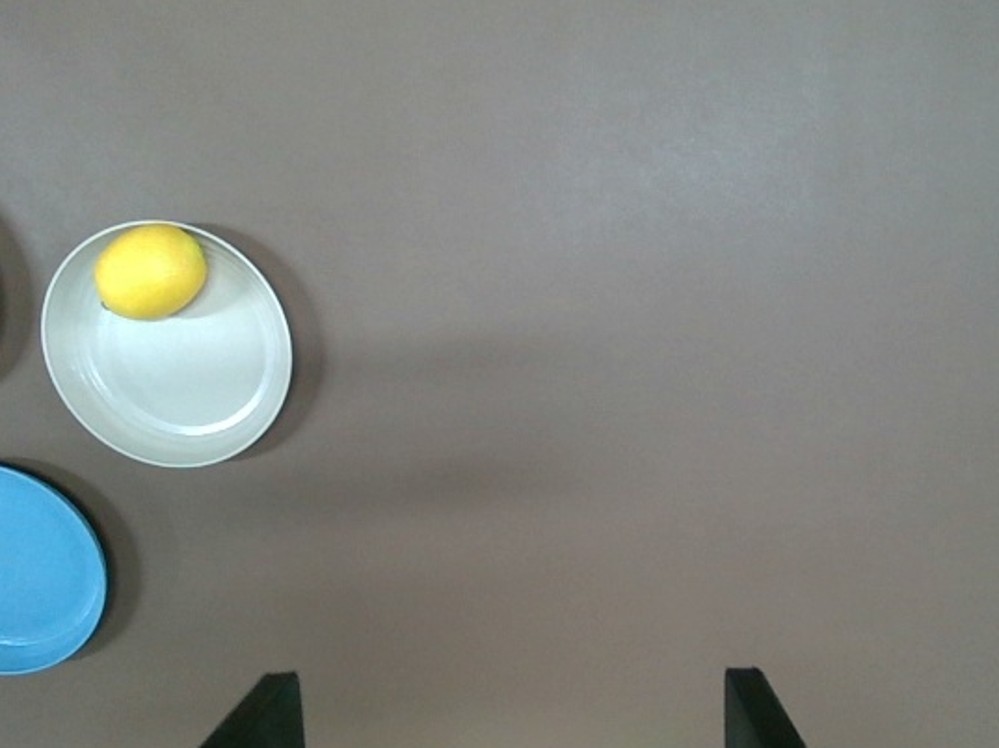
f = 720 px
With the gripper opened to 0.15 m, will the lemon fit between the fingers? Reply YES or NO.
YES
